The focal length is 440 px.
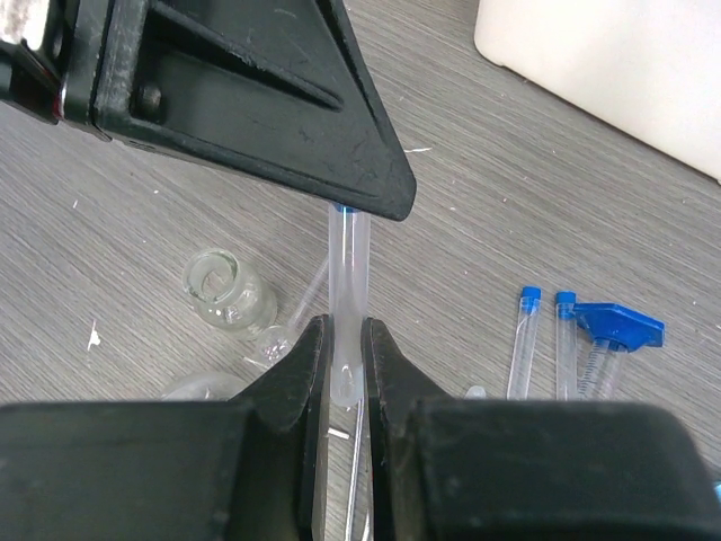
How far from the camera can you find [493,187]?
355 mm

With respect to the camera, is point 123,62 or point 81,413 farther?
point 123,62

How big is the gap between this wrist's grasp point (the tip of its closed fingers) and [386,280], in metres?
0.19

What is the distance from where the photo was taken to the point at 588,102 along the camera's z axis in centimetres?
36.0

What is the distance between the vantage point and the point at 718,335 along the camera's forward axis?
0.31 metres

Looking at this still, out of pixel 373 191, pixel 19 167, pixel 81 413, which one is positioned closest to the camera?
pixel 81 413

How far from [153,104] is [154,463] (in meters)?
0.08

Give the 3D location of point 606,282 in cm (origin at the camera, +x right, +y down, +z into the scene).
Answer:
(18.5, 0.5, 32.3)

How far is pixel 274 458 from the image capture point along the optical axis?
0.165 feet

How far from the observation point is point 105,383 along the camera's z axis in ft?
1.04

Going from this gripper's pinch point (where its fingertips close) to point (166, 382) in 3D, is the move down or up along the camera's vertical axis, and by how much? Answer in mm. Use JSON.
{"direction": "down", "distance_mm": 59}

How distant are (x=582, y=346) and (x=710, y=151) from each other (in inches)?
6.99

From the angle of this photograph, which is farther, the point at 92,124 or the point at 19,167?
the point at 19,167

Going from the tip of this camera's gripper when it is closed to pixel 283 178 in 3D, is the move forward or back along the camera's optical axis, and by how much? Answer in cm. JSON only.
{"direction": "back", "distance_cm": 4.2}

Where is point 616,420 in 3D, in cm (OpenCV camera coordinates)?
(2.0, 1.1, 3.4)

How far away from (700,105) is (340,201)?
32.1cm

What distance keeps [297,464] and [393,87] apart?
0.39 meters

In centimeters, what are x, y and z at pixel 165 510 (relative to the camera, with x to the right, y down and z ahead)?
(-1.3, 1.6, 3.0)

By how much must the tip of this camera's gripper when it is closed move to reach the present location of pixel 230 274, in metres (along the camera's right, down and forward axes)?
(-0.070, -0.018, 0.107)

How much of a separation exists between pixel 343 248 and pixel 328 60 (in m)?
0.05

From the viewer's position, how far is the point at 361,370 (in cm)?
14.5

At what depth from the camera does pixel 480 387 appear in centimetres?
30.1

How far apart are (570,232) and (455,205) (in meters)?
0.09

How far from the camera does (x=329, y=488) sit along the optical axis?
0.936ft

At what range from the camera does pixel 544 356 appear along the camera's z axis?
12.13 inches

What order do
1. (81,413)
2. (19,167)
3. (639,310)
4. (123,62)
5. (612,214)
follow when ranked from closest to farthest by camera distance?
(81,413) < (123,62) < (639,310) < (612,214) < (19,167)

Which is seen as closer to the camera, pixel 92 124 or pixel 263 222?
pixel 92 124
